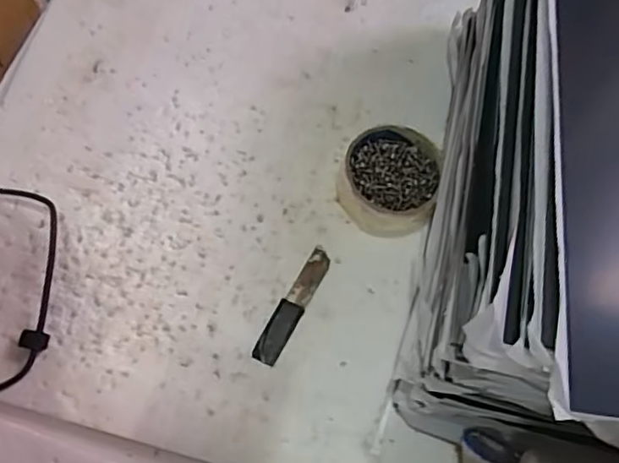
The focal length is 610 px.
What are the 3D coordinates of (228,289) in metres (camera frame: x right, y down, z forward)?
(-0.065, 0.047, 0.494)

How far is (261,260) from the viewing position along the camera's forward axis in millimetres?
508

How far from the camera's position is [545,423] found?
0.426 meters

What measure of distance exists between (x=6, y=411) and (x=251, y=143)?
0.953 ft

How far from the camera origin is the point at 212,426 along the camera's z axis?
0.449 m

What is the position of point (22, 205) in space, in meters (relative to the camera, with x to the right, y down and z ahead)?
(-0.240, -0.022, 0.513)

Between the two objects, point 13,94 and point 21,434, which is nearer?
point 21,434

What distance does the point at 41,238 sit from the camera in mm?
511

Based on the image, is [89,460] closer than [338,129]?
Yes

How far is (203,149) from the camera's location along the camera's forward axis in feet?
1.780

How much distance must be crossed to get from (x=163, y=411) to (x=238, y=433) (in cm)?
5.8

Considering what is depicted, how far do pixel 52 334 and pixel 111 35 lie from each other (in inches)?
11.35

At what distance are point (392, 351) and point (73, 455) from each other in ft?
0.812

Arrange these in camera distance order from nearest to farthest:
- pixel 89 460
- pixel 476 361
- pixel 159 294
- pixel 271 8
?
pixel 476 361, pixel 89 460, pixel 159 294, pixel 271 8

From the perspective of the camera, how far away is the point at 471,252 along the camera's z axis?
37.3 centimetres

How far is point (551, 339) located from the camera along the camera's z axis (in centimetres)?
28.3

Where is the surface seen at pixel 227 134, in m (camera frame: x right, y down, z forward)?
(-0.074, -0.087, 0.548)

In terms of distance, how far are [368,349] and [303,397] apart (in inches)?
2.45

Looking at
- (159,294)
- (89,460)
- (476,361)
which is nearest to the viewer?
(476,361)

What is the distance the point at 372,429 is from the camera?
1.507 ft

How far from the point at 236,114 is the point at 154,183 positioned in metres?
0.098

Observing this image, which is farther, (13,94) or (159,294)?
(13,94)

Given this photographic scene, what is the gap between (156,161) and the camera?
53.7cm
